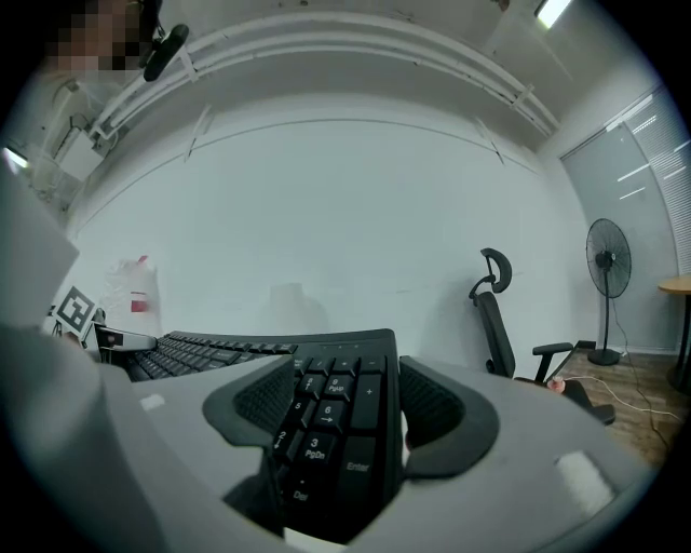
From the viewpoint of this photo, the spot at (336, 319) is 26.2 inches away.
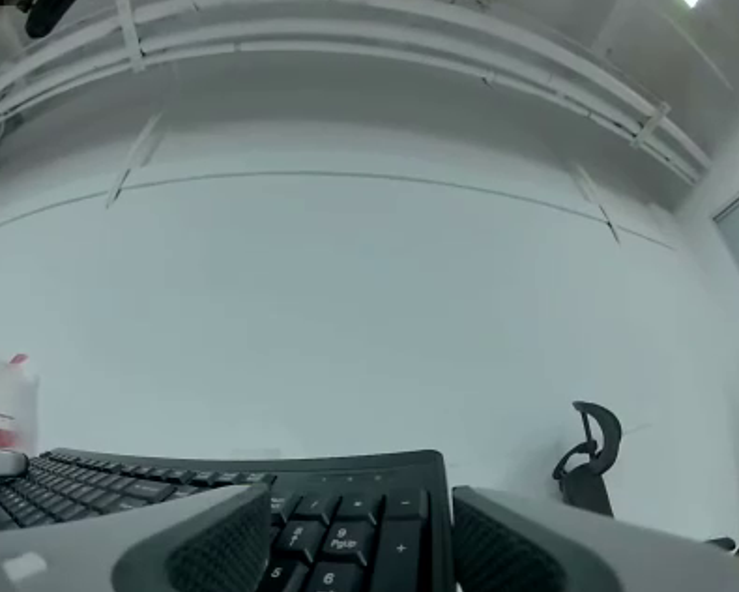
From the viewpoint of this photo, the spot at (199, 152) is 47.7 inches away.
